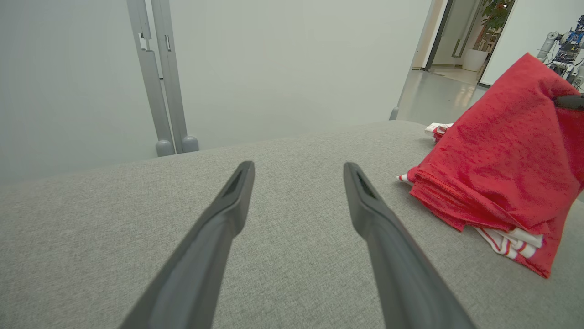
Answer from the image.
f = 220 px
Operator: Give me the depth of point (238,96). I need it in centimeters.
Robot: Depth: 67.3 cm.
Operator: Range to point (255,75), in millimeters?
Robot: I'd say 666 mm.
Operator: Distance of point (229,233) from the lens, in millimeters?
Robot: Roughly 76 mm.
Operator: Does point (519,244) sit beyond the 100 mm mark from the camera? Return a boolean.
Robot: true
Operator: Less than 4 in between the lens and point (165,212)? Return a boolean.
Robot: false
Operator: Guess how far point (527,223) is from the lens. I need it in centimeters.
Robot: That's 22.1 cm.
